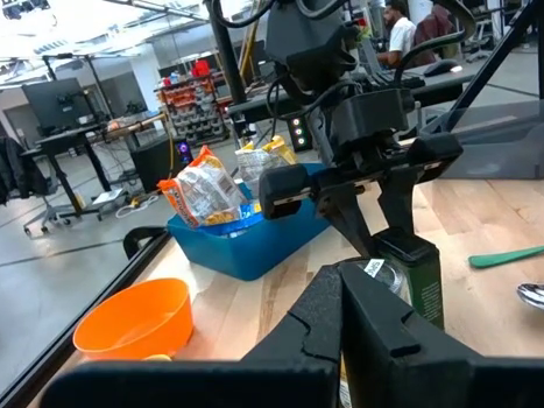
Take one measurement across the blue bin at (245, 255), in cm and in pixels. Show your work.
True span: about 19.6 cm
Opposite edges: (184, 252), (317, 235)
Apparent span = sqrt((317 - 184)^2 + (252 - 235)^2) = 134 px
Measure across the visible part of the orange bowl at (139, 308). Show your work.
True span: about 11.8 cm
Opposite edges: (76, 330), (192, 313)
Apparent span = sqrt((192 - 76)^2 + (330 - 313)^2) = 117 px
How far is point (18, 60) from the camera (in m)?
4.457
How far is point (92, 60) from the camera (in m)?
4.512
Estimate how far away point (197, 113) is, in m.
4.834
